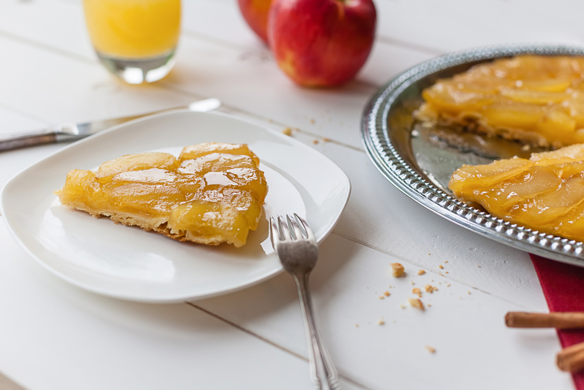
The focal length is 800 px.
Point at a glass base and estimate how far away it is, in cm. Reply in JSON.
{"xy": [139, 67], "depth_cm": 65.1}
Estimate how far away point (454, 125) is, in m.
0.59
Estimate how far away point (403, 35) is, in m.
0.80
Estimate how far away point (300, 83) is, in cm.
67.6
